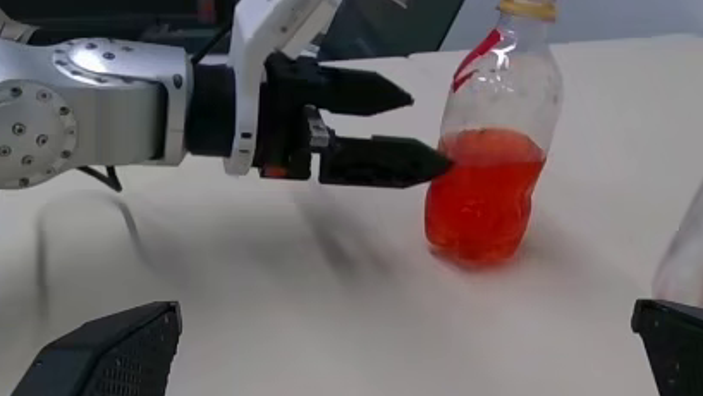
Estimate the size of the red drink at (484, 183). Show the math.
True span: about 7.9 cm
Endpoints: (464, 264), (498, 130)
Span in the image = sqrt((498 - 464)^2 + (264 - 130)^2) = 138 px
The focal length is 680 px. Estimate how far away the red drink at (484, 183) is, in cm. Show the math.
Distance = focal length * true span / span in the image = 680 * 7.9 / 138 = 38.9 cm
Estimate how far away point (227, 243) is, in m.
0.395
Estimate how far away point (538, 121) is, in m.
0.353
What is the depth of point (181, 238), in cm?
39.8
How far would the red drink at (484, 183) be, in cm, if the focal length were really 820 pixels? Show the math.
Distance = focal length * true span / span in the image = 820 * 7.9 / 138 = 46.9 cm
